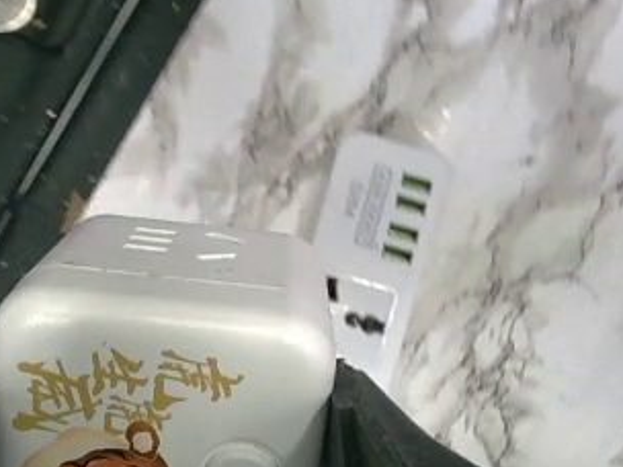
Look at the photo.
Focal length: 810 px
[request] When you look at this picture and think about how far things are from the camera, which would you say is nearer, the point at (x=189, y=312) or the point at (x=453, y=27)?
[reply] point at (x=189, y=312)
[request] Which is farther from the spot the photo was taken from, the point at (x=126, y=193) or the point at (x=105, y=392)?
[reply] point at (x=126, y=193)
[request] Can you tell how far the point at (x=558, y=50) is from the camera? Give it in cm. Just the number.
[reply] 39.9
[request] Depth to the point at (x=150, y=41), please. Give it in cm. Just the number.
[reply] 38.0
